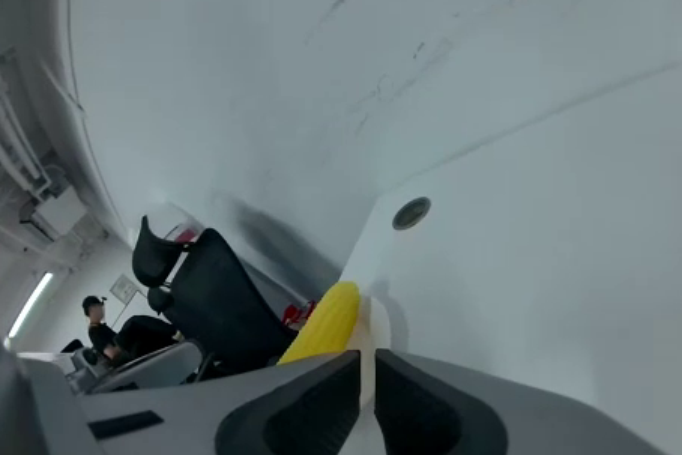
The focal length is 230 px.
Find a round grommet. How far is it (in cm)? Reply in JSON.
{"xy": [412, 215], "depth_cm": 34.7}
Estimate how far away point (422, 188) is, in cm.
38.3
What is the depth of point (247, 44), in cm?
32.3
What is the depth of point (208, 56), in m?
0.353
